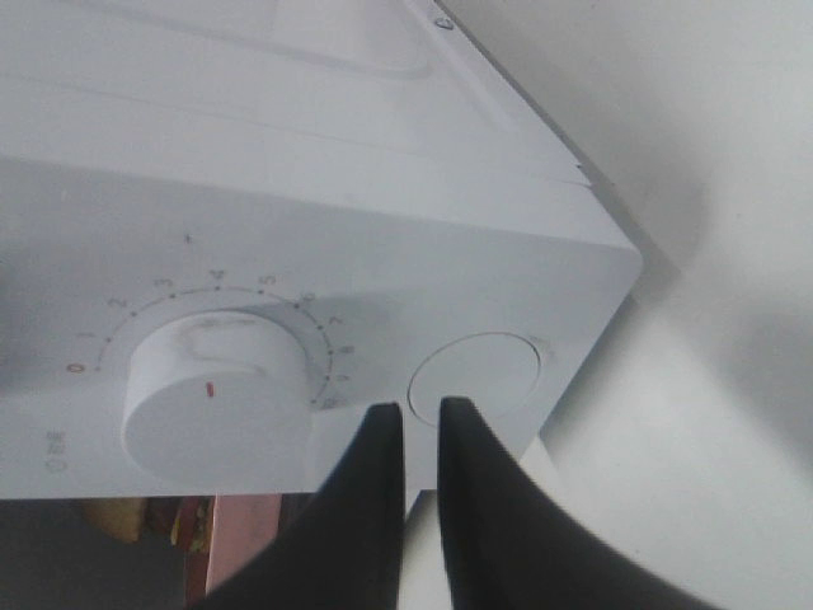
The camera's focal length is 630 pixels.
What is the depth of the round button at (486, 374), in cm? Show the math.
Physical span ≈ 3.5 cm
Opposite edges: (410, 410), (536, 352)
Span in the image = sqrt((536 - 410)^2 + (410 - 352)^2) = 139 px
Distance = focal length * physical span / span in the image = 630 * 3.5 / 139 = 15.9 cm
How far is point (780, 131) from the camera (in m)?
0.144
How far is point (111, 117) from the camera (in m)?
0.118
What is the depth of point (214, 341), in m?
0.122
